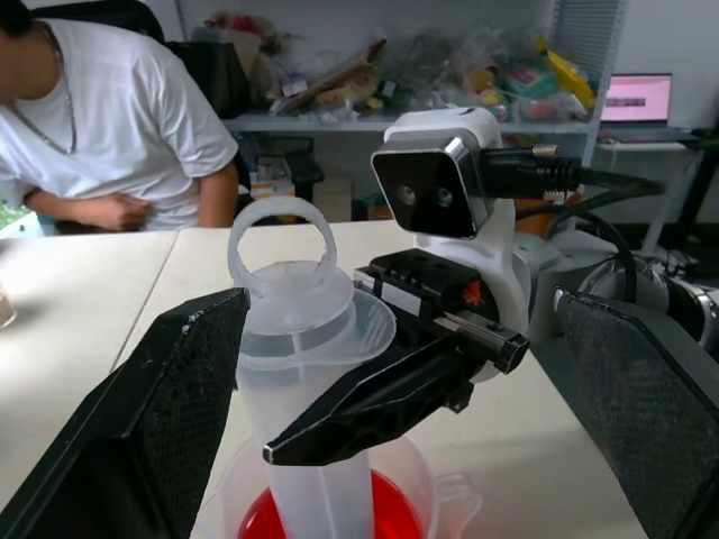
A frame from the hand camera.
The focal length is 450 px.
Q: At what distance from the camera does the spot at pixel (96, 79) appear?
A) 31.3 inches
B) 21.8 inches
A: A
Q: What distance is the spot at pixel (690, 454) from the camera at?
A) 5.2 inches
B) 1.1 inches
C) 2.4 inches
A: C
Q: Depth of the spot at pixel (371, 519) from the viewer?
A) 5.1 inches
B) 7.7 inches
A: B
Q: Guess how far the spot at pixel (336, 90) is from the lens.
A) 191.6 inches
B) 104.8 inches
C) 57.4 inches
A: C
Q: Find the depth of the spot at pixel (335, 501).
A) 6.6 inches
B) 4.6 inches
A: A
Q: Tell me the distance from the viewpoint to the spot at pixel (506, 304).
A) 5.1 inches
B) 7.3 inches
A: B
